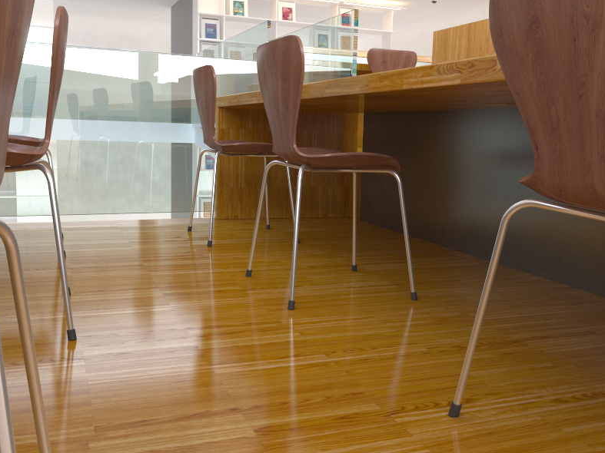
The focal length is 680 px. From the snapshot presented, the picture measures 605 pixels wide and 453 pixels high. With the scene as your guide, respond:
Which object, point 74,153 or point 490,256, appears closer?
point 490,256

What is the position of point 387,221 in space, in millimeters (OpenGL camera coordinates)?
(407, 24, -3264)

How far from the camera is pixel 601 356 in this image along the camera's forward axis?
142 centimetres

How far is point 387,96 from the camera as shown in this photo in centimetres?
188

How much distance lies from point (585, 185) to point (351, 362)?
646mm

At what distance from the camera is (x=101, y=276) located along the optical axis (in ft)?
6.87

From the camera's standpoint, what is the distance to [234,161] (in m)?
3.43

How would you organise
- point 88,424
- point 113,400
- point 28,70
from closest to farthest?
point 88,424 → point 113,400 → point 28,70

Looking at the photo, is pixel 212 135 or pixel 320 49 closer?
pixel 212 135

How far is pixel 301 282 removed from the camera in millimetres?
2057

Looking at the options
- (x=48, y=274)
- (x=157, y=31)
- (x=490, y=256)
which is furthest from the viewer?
(x=157, y=31)

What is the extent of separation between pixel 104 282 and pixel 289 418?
1.07 metres

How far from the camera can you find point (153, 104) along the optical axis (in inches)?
130

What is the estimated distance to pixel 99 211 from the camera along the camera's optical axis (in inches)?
128

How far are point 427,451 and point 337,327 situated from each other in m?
0.63

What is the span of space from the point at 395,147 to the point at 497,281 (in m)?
1.17

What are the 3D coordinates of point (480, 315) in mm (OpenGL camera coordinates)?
(278, -139, -1055)

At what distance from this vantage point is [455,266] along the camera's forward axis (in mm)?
2366

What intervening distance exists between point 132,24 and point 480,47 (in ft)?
35.7

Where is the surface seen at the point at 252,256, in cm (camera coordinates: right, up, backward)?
(-15, -9, -211)

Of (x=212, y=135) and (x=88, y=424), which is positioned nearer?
(x=88, y=424)

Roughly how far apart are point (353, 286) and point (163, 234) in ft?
3.85

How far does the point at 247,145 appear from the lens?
267 centimetres
